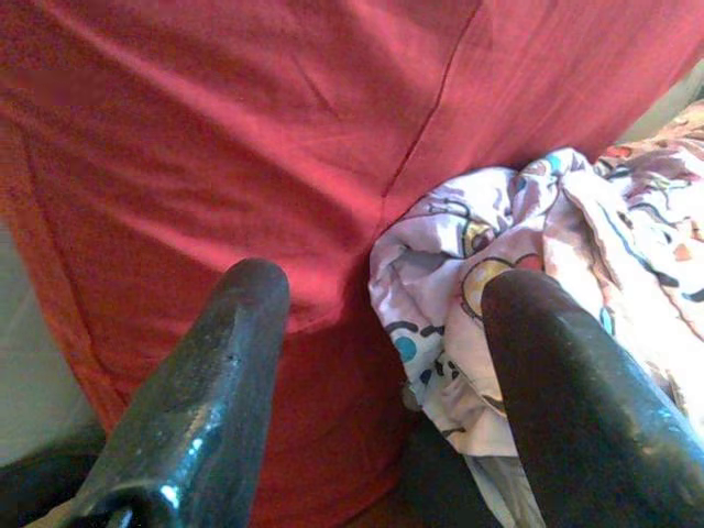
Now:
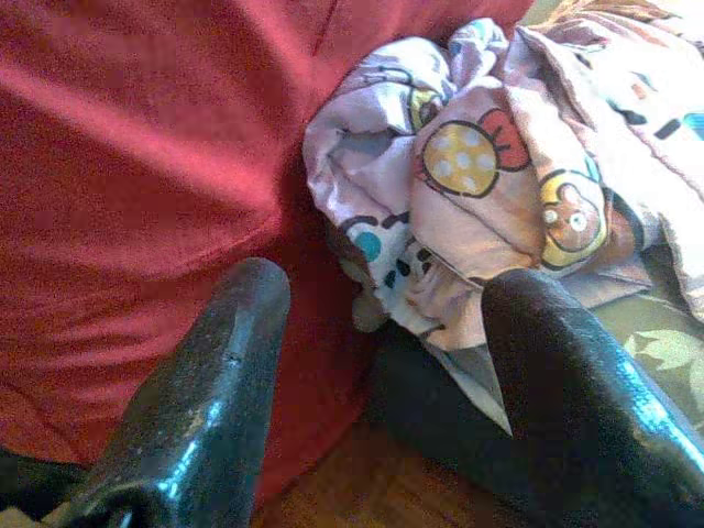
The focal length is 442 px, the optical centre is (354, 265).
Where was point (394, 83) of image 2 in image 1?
[453, 215]
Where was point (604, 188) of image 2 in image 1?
hidden
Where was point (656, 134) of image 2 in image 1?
[690, 296]
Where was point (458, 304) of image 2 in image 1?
[474, 414]
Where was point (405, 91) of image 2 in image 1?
[461, 223]
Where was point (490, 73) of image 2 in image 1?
[545, 212]
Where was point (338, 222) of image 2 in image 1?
[385, 324]
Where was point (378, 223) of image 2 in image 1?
[418, 331]
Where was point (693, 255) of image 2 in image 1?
[703, 423]
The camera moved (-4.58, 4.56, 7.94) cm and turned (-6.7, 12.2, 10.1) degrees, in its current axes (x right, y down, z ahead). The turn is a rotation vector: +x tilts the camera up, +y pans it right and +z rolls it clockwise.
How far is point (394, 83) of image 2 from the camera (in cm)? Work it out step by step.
Same point in image 1: (453, 215)
Lens distortion: small
Without the rotation = (453, 215) rotated by (6.7, -12.2, -10.1) degrees = (344, 155)
Disparity in y = 155 - 83 = 72 px
Pixels from centre = 155 - 265 = -110 px
Depth = (focal length * move down - pixels from centre * move ahead) / disparity = (442 * 4.56 - (-110) * 7.94) / 72 = (2015.52 - (-873.4)) / 72 = 2888.92 / 72 = 40.1 cm
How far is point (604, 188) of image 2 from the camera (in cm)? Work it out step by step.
Same point in image 1: hidden, so can't triangulate
Depth ≈ 32.1 cm
